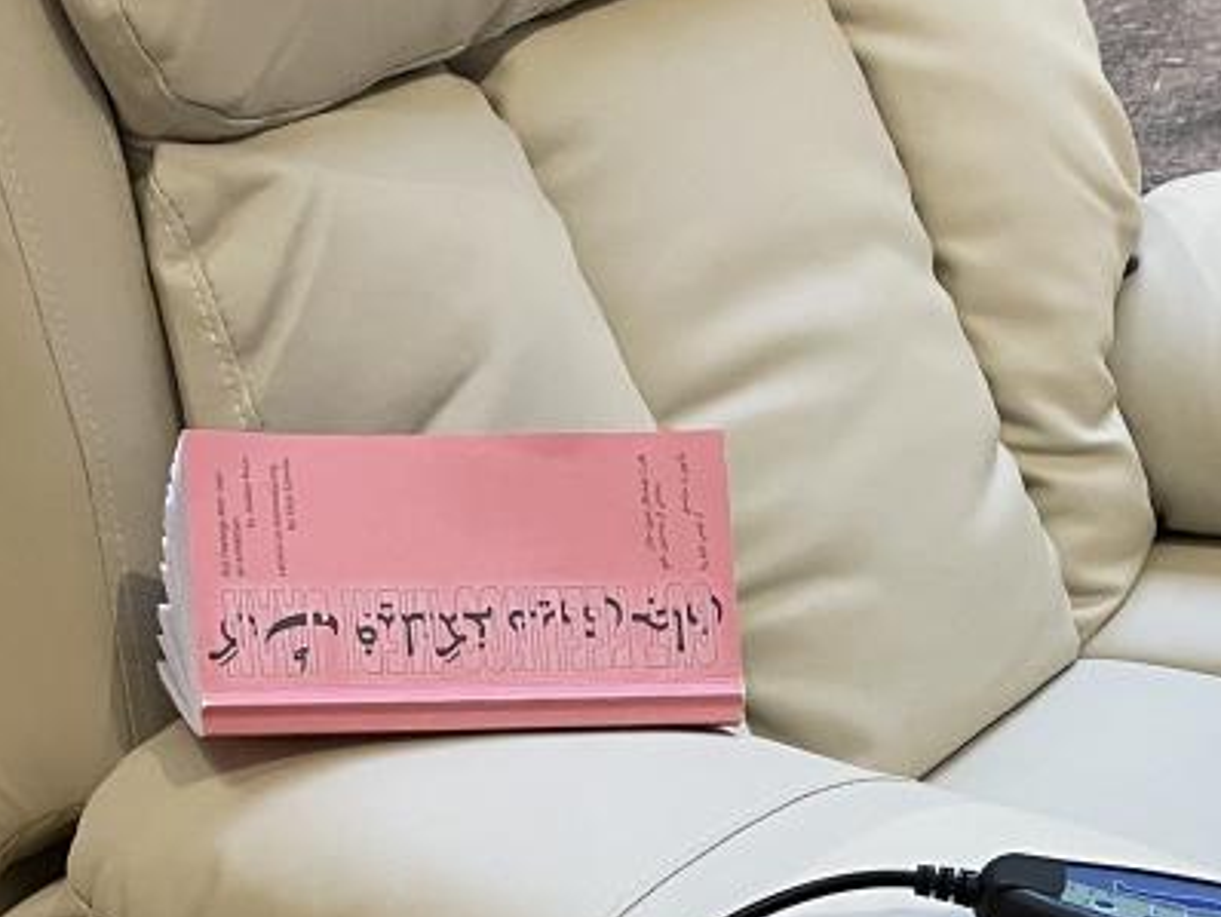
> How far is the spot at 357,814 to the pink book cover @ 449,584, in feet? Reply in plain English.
The distance is about 0.3 feet.
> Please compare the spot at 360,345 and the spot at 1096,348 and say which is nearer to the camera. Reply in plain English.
That would be the spot at 360,345.
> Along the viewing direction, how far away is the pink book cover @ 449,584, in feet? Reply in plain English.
Somewhere near 4.8 feet.
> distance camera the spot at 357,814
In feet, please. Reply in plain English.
4.6 feet, roughly.
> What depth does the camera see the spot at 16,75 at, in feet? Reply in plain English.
That's 4.7 feet.
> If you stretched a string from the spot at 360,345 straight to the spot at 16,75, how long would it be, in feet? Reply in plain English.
About 0.5 feet.
